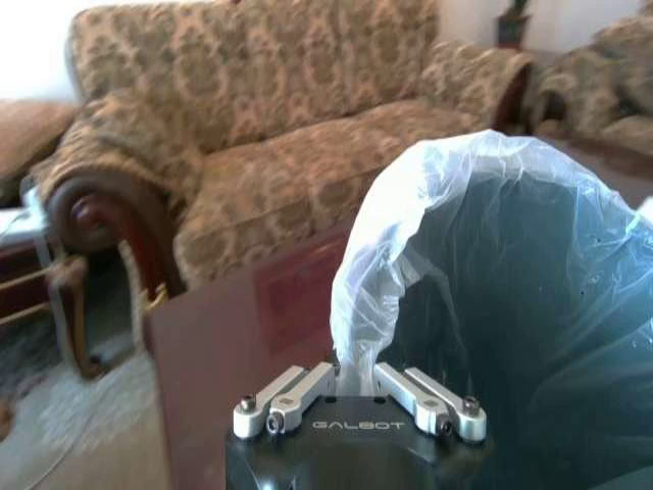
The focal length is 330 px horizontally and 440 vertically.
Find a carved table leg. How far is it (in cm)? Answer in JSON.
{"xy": [66, 276], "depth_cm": 110.1}
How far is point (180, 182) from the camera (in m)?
1.281
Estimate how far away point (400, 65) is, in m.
2.103
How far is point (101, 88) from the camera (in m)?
1.437
